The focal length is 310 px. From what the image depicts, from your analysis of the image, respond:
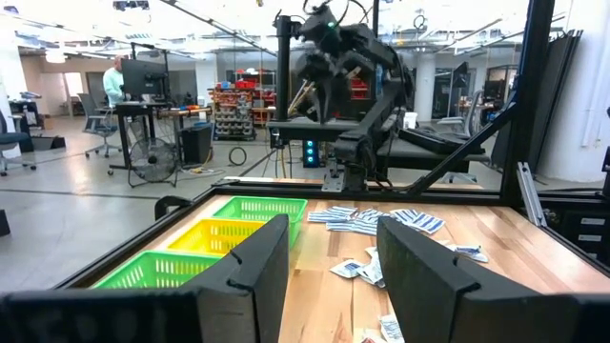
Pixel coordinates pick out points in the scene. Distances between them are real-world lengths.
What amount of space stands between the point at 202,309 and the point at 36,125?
20.291 feet

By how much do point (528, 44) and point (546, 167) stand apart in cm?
351.7

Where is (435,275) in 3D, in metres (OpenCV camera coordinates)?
(0.028, 0.023, 0.068)

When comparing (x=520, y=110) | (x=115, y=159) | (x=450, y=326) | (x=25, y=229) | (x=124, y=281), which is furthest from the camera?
(x=115, y=159)

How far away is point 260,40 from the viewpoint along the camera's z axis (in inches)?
189.99

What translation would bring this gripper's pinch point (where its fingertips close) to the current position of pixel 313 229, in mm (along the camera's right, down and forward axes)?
(0, 89, 470)

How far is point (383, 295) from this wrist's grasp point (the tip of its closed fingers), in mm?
319

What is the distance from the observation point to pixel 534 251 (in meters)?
0.50

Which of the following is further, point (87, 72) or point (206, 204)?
point (87, 72)

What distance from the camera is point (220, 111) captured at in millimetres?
4796

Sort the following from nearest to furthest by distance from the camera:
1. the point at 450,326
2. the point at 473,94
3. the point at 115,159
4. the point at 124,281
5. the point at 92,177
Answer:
the point at 450,326 → the point at 124,281 → the point at 92,177 → the point at 115,159 → the point at 473,94

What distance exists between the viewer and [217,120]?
189.94 inches

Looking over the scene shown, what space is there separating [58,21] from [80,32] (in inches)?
10.60

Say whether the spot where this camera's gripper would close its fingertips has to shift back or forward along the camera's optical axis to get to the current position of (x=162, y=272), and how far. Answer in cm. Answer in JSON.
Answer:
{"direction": "forward", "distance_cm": 27.4}

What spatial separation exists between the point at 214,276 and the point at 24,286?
220.2 cm

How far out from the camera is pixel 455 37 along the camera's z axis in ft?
14.71

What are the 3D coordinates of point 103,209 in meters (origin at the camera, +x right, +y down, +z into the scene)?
(-1.820, 0.338, 2.723)

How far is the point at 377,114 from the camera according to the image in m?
0.78

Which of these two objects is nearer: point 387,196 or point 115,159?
point 387,196

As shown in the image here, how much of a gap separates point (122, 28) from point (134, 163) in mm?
2391

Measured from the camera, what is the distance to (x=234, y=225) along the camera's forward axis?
493 millimetres

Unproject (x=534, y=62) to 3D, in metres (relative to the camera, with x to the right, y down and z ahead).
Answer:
(0.472, -0.227, 0.635)

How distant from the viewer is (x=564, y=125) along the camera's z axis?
3.18m

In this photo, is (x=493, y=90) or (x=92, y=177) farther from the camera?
(x=493, y=90)

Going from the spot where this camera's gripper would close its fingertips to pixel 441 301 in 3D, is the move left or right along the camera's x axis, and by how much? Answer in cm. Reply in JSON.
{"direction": "right", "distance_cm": 1.8}

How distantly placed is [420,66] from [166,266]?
13.974 ft

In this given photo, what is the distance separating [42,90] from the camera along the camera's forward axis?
4886mm
